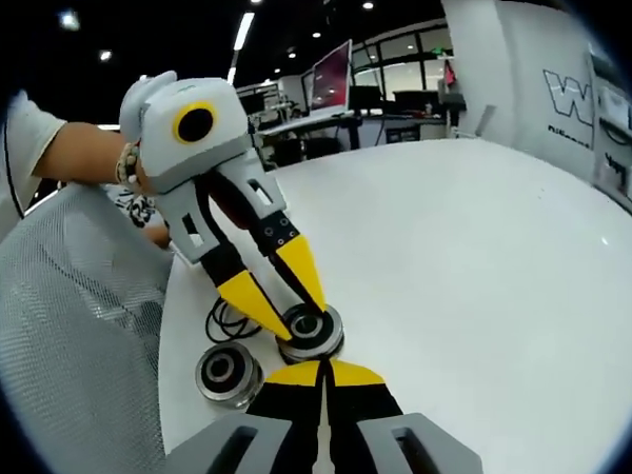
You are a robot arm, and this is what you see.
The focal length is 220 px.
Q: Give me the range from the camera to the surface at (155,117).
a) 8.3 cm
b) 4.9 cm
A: a
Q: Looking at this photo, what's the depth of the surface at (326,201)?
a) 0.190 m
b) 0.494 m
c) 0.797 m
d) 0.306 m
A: d
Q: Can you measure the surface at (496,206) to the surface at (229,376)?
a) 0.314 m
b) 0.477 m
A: a
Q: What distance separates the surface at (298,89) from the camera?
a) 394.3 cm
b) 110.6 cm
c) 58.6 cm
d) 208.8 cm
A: a
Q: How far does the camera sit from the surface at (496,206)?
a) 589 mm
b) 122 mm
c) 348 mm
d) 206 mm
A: d
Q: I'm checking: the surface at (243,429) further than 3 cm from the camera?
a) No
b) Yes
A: b
